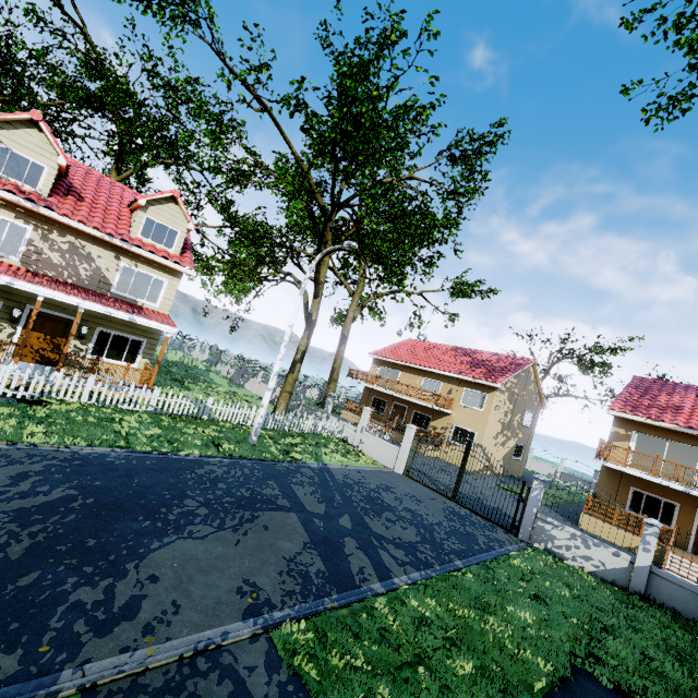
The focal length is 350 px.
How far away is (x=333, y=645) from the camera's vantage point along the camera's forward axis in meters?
5.29

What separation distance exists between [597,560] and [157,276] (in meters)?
20.9

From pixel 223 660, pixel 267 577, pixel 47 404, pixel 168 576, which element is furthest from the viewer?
pixel 47 404

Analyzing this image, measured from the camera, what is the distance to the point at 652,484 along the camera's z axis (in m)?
18.7

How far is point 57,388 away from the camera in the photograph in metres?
11.9

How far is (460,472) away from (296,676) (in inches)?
509

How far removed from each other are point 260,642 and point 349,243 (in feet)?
37.1

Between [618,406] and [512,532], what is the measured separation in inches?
478

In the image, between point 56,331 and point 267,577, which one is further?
point 56,331

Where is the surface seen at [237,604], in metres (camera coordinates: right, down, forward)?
(-1.77, 4.06, 5.54)

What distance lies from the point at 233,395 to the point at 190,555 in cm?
1869

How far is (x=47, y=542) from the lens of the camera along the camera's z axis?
5551mm

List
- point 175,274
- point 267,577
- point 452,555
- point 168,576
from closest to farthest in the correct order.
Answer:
1. point 168,576
2. point 267,577
3. point 452,555
4. point 175,274

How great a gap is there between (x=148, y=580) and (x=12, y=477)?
4.10 m

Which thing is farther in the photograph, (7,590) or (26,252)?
(26,252)

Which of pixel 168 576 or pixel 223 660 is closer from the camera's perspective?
pixel 223 660

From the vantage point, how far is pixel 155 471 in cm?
927

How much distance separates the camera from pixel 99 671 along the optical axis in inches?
154

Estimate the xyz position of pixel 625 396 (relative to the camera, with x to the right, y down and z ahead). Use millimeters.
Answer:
(17069, 2929, 21547)

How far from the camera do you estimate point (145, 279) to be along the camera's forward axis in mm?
16141

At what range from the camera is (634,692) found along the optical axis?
6410 mm

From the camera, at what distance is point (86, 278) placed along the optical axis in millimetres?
14680

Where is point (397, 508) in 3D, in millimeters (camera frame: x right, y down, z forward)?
(1723, 5673, 12391)
